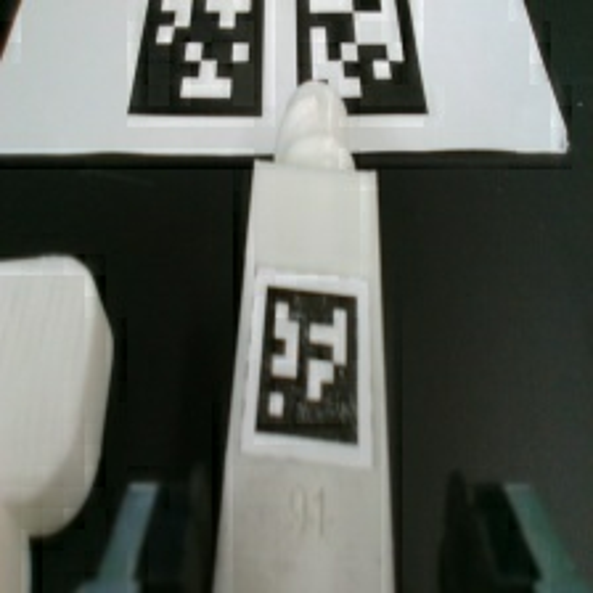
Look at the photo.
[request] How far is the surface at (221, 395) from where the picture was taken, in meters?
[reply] 0.114
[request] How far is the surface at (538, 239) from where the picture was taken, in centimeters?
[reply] 13.5
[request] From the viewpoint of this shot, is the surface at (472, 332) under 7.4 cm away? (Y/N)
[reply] N
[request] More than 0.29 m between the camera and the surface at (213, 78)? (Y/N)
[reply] N
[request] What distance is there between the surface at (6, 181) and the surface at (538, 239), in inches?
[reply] 6.9
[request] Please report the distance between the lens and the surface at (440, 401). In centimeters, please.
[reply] 11.5
